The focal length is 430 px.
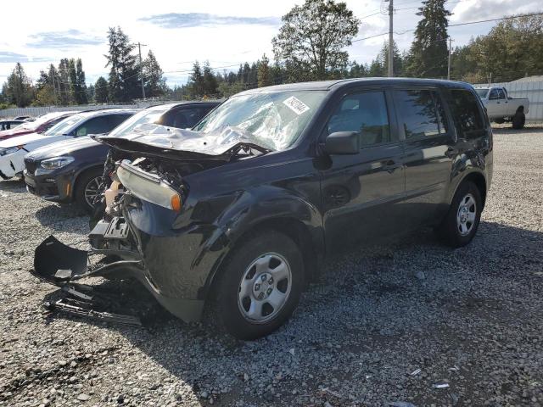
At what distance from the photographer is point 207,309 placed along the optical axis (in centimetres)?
342

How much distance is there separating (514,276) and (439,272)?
711 mm

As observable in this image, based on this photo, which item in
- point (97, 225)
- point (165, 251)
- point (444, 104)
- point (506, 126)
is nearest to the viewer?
point (165, 251)

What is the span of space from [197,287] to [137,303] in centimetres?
105

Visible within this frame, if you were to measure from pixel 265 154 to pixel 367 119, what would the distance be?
3.98 feet

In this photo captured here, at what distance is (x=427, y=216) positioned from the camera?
4566mm

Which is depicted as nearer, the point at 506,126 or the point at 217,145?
the point at 217,145

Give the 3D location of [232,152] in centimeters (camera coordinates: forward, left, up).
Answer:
(303, 28, 36)

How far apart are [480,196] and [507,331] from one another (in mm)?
2411

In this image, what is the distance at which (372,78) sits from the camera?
4051 millimetres

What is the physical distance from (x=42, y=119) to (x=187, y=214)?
48.3ft

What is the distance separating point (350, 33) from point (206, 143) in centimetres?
4203

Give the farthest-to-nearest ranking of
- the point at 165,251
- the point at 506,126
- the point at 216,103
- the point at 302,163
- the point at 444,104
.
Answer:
1. the point at 506,126
2. the point at 216,103
3. the point at 444,104
4. the point at 302,163
5. the point at 165,251

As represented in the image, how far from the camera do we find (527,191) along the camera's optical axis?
25.8 feet

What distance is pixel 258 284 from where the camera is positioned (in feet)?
10.2

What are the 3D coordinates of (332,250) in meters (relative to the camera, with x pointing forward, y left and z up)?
(3.60, -0.51, -0.40)

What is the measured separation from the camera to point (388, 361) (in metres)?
2.94

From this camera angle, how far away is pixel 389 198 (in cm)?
401

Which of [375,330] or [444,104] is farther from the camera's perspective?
[444,104]

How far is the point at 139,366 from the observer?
9.62ft

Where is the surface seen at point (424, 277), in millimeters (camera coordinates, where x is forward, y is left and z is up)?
(4270, -1528, -741)

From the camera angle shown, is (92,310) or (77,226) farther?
(77,226)

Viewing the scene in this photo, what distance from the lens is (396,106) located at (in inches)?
162
